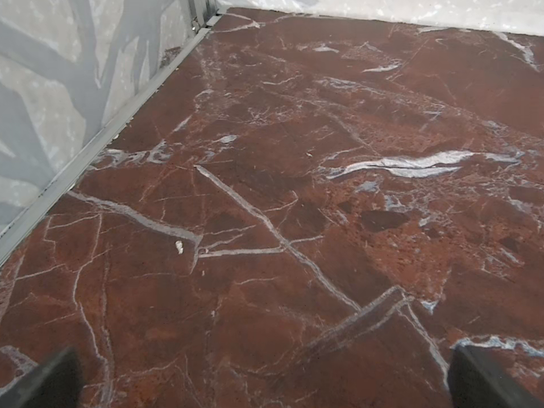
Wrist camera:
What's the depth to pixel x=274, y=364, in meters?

0.187 meters

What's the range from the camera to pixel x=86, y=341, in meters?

0.200 meters

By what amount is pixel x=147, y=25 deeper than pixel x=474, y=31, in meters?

0.055 meters

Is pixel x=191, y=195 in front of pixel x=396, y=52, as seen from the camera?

yes

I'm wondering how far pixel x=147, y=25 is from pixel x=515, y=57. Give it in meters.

0.365 meters

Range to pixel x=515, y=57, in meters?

0.320 meters

